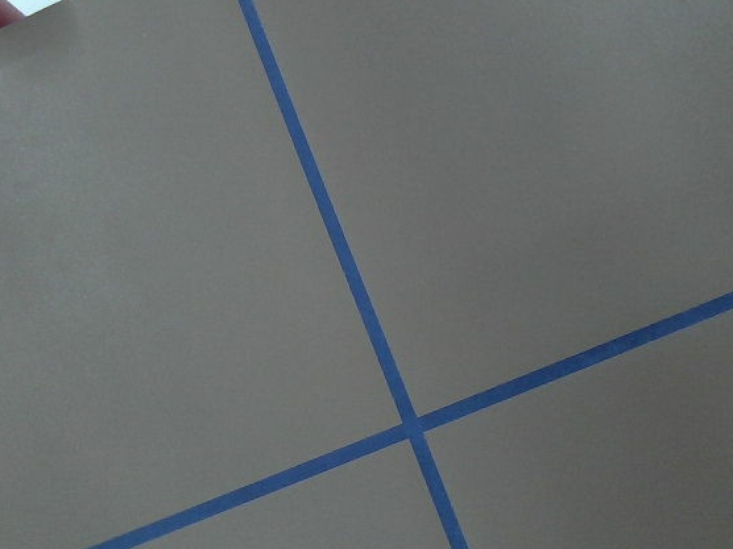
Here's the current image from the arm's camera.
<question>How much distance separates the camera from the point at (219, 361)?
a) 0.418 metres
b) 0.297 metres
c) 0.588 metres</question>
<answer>a</answer>
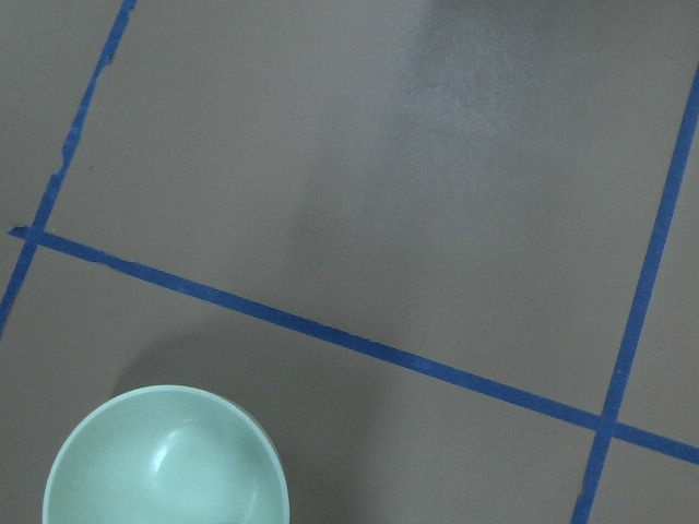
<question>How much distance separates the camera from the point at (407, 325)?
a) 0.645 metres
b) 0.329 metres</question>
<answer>b</answer>
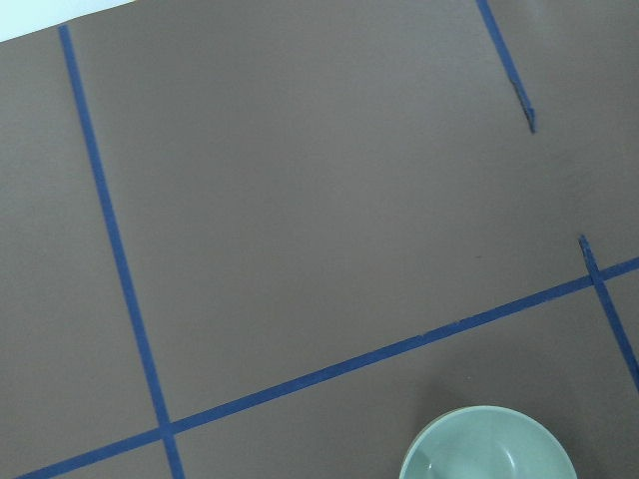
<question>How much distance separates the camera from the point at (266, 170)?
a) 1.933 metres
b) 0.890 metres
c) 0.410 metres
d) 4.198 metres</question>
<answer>c</answer>
